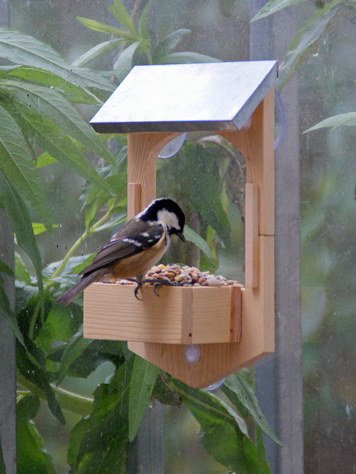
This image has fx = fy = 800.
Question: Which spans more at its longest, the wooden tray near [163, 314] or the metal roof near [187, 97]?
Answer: Of the wooden tray near [163, 314] and the metal roof near [187, 97], the object with the longer maximum extent is the metal roof.

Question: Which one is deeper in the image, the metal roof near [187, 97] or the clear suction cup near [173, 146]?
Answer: Seen from the camera, of the clear suction cup near [173, 146] and the metal roof near [187, 97] the further one is the clear suction cup.

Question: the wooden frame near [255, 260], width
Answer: The wooden frame near [255, 260] is approximately 133 millimetres in width.

